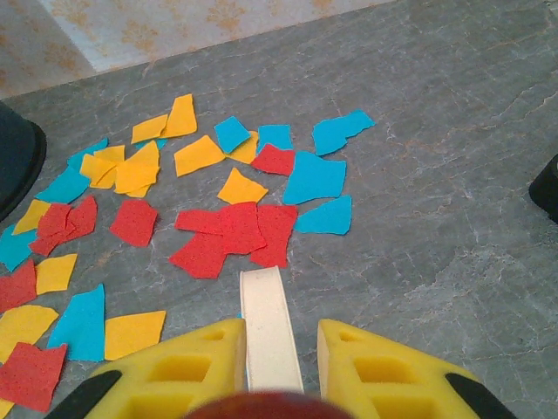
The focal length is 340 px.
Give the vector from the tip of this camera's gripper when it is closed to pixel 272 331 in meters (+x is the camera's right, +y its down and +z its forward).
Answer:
(-0.005, 0.022, 0.062)

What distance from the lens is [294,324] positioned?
30.1cm

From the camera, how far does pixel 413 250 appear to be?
1.015 ft

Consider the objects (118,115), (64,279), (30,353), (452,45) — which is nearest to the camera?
(30,353)

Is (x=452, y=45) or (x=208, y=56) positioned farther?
(x=208, y=56)

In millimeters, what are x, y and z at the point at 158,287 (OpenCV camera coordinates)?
(-128, 83, 349)

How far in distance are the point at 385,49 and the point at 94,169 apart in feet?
1.365

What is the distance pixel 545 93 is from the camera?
0.358 m

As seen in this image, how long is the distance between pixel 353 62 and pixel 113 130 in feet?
1.140

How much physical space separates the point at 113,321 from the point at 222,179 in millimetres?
187

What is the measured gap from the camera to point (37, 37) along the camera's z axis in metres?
0.523

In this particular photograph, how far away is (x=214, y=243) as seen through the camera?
358 mm

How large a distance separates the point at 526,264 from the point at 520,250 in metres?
0.012

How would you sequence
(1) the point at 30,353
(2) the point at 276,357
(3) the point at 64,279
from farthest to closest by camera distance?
(3) the point at 64,279
(1) the point at 30,353
(2) the point at 276,357

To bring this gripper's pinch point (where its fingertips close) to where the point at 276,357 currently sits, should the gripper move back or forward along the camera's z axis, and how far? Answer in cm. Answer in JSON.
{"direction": "forward", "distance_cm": 5.6}

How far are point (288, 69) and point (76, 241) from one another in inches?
13.70

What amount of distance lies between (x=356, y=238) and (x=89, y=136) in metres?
0.411

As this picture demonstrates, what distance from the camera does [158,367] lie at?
69mm

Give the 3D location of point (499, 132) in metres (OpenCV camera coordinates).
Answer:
(0.223, -0.077, 0.348)

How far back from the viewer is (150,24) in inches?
20.15

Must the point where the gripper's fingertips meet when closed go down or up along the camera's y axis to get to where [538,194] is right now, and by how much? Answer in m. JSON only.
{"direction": "up", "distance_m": 0.046}

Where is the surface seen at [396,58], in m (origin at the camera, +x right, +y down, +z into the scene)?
(0.145, -0.187, 0.430)

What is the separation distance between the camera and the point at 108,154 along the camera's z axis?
454mm

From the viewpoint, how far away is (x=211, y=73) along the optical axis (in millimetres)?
499

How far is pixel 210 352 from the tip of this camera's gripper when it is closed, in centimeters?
2.7

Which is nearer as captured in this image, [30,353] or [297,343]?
[297,343]

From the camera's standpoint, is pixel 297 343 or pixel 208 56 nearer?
pixel 297 343
